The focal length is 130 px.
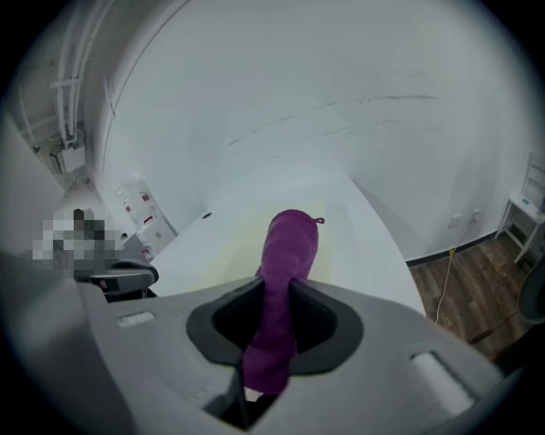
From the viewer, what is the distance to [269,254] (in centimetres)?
11.2

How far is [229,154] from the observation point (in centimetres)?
62.6

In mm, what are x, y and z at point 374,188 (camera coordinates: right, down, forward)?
(497, -137, 525)

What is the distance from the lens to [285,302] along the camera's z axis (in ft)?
0.315

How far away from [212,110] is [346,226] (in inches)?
31.04

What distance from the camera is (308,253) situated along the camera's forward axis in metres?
0.117

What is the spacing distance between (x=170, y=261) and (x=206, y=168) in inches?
21.65

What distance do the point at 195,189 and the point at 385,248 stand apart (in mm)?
1014

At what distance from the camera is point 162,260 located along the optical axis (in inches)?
18.66

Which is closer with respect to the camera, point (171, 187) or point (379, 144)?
point (379, 144)

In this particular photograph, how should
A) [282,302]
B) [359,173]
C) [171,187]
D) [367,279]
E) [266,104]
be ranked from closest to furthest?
[282,302] → [367,279] → [266,104] → [359,173] → [171,187]

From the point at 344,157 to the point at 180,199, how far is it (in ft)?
3.822

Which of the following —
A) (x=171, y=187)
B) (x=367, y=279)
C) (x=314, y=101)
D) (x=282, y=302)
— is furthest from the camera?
(x=171, y=187)

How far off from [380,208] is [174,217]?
1612 mm

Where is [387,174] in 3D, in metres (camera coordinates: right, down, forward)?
(0.542, -0.201, 0.472)

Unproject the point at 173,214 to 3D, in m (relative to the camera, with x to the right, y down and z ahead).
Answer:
(-0.949, -0.025, 1.064)

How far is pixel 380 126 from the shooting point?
38.0 cm

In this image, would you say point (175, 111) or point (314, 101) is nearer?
point (314, 101)

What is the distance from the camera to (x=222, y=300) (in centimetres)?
6.5

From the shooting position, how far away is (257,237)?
0.398m

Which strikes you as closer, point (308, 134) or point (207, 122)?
point (308, 134)

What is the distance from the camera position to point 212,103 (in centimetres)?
48.8

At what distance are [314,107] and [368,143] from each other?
27.3cm
